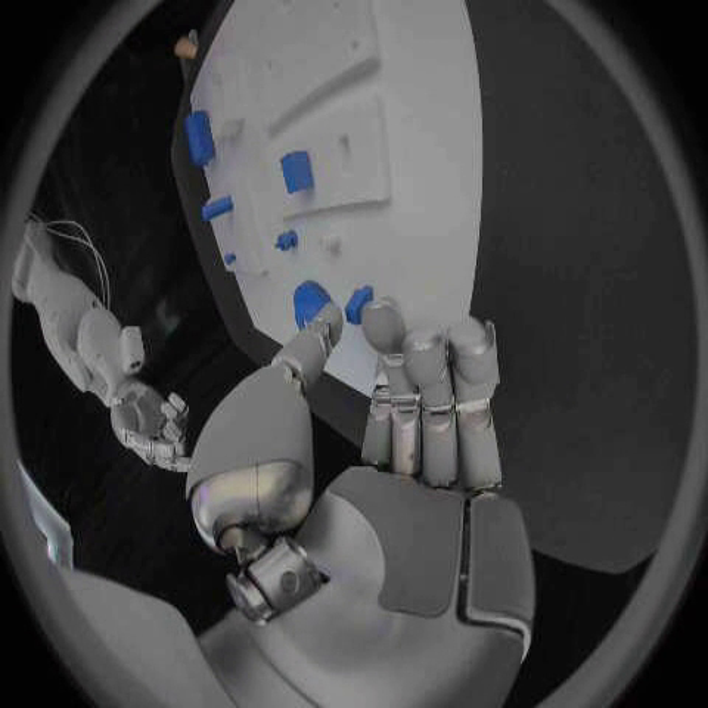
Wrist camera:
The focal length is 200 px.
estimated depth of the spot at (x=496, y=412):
131 mm
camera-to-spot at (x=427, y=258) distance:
107 mm
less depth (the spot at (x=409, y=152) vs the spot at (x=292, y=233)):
the spot at (x=409, y=152)
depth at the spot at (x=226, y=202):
177 mm
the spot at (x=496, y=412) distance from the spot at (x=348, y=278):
143 mm
